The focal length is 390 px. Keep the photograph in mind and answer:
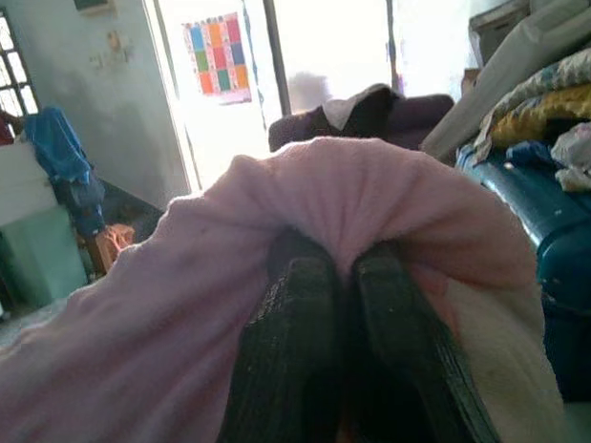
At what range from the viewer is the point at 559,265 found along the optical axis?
0.527 meters

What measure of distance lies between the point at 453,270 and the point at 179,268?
0.072 meters

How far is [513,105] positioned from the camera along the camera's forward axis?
88.2 centimetres

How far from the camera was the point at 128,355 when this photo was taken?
0.092 m

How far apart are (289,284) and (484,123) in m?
1.050

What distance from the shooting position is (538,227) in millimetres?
586

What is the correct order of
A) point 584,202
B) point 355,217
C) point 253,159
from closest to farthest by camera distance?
point 355,217
point 253,159
point 584,202

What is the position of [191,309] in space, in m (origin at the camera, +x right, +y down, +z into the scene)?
(-0.026, 0.022, 0.098)

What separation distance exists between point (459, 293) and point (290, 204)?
0.049 m

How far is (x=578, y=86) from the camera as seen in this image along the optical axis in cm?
72.6

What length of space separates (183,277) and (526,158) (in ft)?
2.814

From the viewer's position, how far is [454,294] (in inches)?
3.89

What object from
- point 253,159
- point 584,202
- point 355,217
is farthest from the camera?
point 584,202

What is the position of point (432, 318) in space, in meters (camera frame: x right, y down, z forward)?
(0.023, 0.016, 0.065)

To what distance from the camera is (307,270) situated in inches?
2.83

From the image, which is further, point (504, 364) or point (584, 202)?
point (584, 202)

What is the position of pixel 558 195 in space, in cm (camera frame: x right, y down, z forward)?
(44.0, -4.4, 64.9)

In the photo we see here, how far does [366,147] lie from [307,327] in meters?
0.055

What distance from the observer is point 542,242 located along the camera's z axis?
558mm

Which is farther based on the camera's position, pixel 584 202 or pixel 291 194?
pixel 584 202

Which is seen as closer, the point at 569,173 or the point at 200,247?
the point at 200,247

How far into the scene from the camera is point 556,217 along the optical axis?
0.590 m

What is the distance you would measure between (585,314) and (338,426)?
0.603 m
